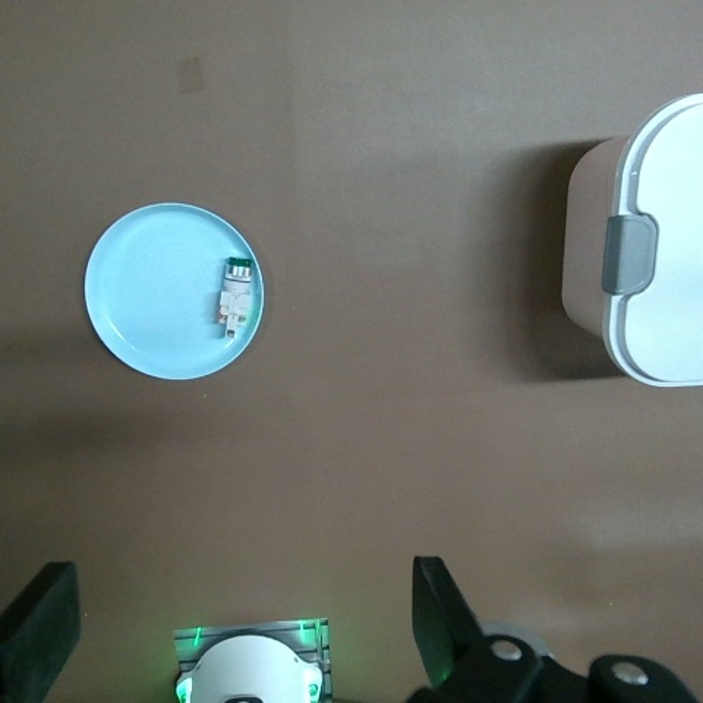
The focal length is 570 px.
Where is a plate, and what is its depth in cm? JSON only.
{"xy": [154, 274], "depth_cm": 59.6}
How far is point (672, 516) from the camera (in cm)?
69.8
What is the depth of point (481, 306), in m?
0.62
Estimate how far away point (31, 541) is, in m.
0.68
